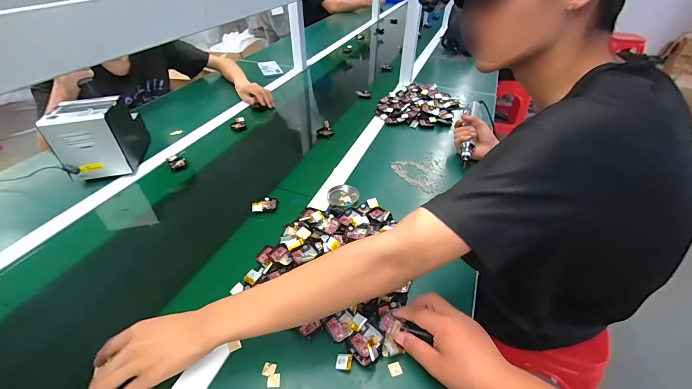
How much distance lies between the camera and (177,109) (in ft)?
4.07

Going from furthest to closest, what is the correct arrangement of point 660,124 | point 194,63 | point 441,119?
point 194,63 > point 441,119 > point 660,124

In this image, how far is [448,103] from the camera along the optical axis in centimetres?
98.9

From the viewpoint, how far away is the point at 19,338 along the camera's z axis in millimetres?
459

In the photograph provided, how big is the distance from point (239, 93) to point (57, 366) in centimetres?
82.1

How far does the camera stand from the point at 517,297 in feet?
1.99

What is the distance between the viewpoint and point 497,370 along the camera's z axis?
0.35 m

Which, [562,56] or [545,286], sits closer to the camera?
[562,56]

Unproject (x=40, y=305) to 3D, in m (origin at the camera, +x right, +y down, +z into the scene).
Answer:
(-0.486, 0.177, 0.497)

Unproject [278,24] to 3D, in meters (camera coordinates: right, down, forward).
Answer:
(-0.407, -1.023, 1.899)

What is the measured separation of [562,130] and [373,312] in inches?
13.77

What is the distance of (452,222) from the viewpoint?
387 mm

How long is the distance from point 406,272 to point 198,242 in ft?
1.92

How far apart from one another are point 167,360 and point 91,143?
0.54m

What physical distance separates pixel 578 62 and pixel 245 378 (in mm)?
628

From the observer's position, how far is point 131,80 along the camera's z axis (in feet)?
3.61

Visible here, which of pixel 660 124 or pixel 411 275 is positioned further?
pixel 660 124

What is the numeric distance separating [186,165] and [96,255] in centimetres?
26.8

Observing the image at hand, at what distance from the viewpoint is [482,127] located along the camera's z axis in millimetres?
767

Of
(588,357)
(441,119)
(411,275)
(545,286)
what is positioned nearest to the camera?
(411,275)

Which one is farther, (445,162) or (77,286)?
(445,162)

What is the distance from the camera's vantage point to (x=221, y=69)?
120.0 cm

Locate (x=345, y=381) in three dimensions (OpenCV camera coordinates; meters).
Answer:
(-0.001, 0.238, 0.399)
